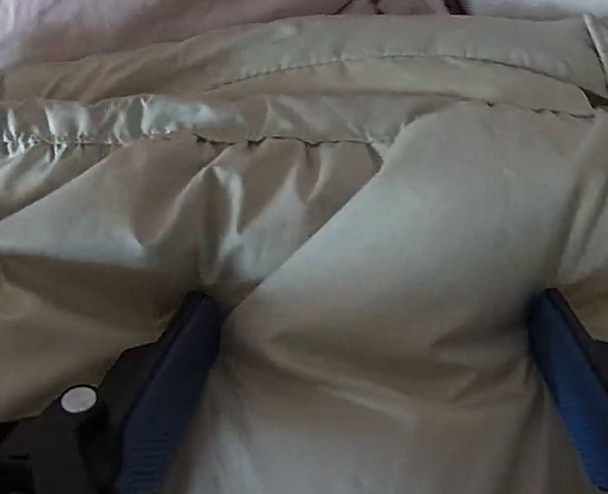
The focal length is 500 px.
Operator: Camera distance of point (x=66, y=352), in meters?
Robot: Looks like 0.105 meters.
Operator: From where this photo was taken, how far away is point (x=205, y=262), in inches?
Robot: 4.5 inches from the camera.
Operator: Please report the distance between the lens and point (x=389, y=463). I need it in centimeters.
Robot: Roughly 9.5 centimeters.
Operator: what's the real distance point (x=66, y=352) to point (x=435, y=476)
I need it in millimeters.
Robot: Around 85 millimeters, point to point.
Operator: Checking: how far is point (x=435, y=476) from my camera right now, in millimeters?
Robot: Somewhere near 92 millimeters.
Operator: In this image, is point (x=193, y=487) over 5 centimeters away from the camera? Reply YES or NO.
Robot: YES
